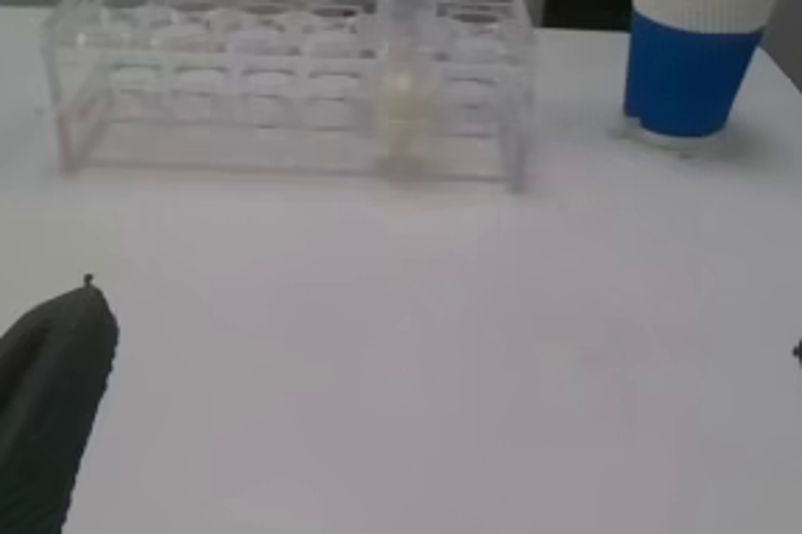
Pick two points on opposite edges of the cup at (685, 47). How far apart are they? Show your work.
Real span: about 6.4 cm
Edges: (631, 43), (754, 54)
Apparent span = sqrt((754 - 631)^2 + (54 - 43)^2) = 123 px
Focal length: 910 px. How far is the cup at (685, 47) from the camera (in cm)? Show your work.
Distance = focal length * real span / apparent span = 910 * 6.4 / 123 = 47.3 cm
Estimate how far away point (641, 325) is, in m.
0.379
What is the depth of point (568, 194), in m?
0.466
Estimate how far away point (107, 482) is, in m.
0.302
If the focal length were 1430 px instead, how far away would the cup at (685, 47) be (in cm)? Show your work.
Distance = focal length * real span / apparent span = 1430 * 6.4 / 123 = 74.4 cm
